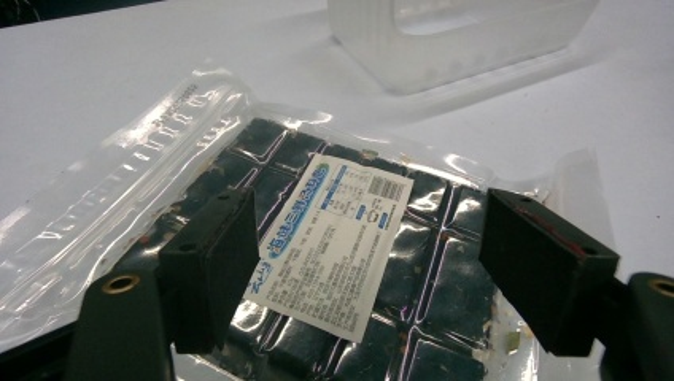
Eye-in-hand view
Distance of the plastic packet near [158, 150] from the lens?
[A] 23.4 cm
[B] 9.5 cm
[C] 14.9 cm
[D] 36.6 cm
A

Tell me the distance from the viewpoint to pixel [182, 326].
[A] 43.4 cm
[B] 12.7 cm
[C] 6.9 cm
[D] 23.5 cm
C

What is the true 3D distance from the plastic packet near [158, 150] to pixel [150, 151] (centimetres)?
0.5 cm.

Pick the farther one: pixel [245, 213] or pixel [304, 88].
[A] pixel [304, 88]
[B] pixel [245, 213]
A

How far off is pixel [182, 326] from pixel [245, 213]?
[A] 7.1 cm
[B] 10.7 cm
[C] 4.7 cm
[D] 3.1 cm
D

So how far away from us is pixel [539, 86] in this picture?
[A] 18.6 cm
[B] 29.1 cm
[C] 11.9 cm
B

